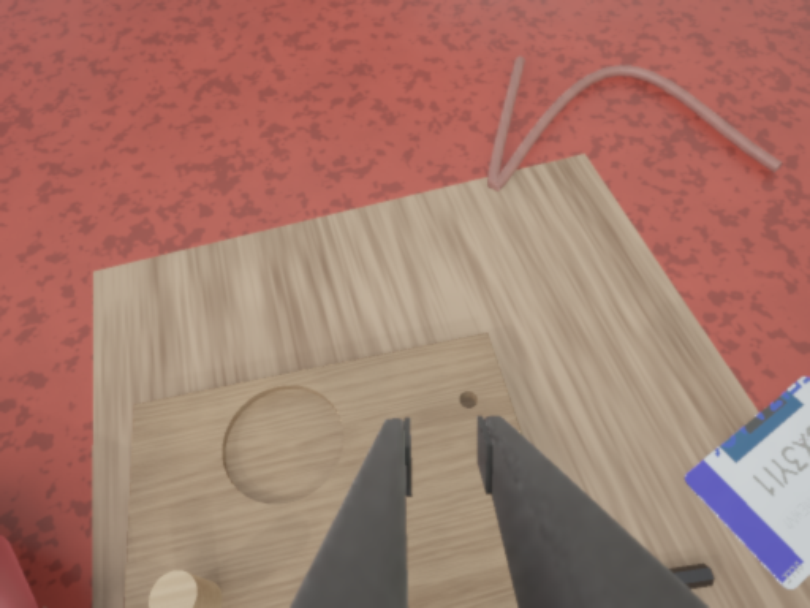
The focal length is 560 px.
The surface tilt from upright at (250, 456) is 90 degrees.
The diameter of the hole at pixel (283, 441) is 5 cm.
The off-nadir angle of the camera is 32 degrees.
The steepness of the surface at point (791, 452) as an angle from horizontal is 0 degrees.
